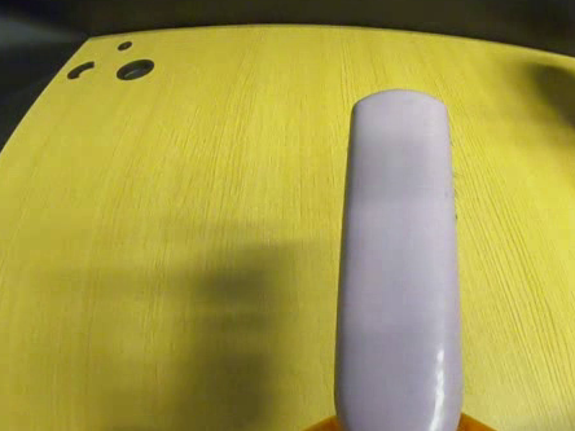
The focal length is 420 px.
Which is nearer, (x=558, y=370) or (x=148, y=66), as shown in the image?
(x=558, y=370)

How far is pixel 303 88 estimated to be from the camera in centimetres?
50.0

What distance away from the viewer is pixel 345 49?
1.873 ft

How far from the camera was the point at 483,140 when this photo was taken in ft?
1.45

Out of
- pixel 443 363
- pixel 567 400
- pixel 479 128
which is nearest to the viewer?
pixel 443 363

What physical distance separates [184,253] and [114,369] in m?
0.13

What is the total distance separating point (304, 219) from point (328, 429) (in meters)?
0.26

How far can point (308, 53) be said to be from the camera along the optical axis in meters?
0.56

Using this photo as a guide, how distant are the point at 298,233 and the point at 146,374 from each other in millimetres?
184

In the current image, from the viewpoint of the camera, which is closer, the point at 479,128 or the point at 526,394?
the point at 526,394

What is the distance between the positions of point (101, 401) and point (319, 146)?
341mm

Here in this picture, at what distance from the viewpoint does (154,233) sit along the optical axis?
1.187 feet

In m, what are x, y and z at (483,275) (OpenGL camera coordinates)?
(0.168, -0.059, -0.325)

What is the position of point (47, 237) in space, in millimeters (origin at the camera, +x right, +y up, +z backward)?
(-241, -21, -360)

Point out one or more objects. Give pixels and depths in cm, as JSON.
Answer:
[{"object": "small broom", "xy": [400, 271], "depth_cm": 11.6}, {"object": "yellow desk", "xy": [118, 271], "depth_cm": 33.8}]

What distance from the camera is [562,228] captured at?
35.5cm

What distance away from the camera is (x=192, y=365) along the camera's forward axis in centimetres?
28.5

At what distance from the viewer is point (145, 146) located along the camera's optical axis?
1.427 ft
